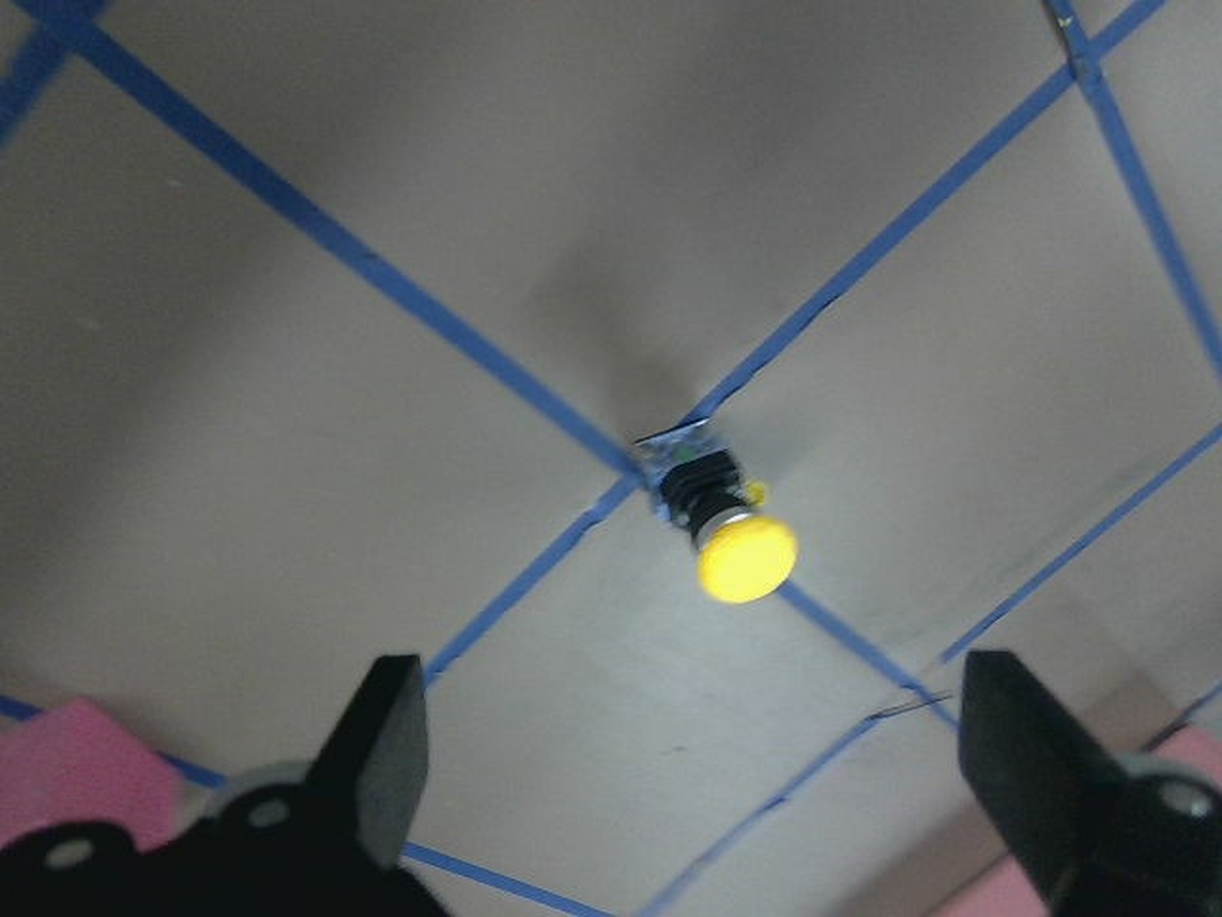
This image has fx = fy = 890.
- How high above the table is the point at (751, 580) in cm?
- 7.8 centimetres
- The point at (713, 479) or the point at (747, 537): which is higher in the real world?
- the point at (747, 537)
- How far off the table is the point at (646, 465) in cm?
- 0.0 centimetres
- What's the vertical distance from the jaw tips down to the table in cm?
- 19.8 centimetres
